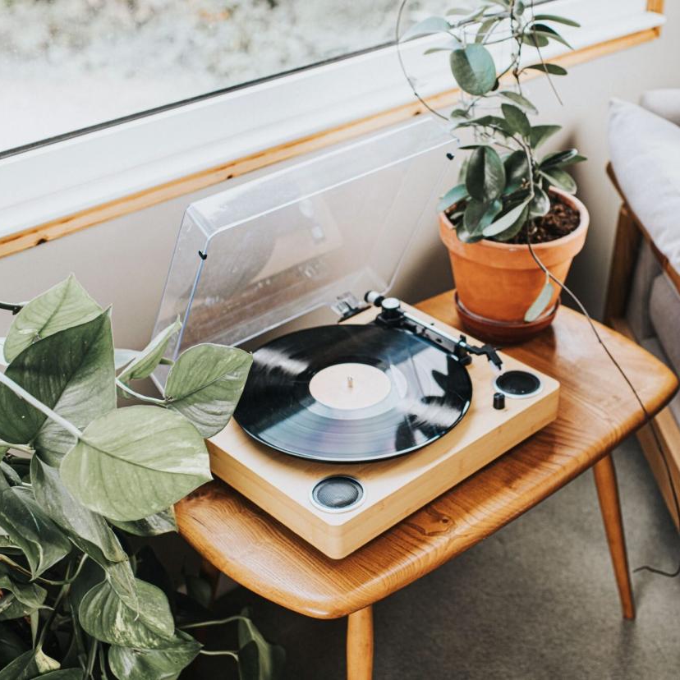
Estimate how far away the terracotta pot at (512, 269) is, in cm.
116.5
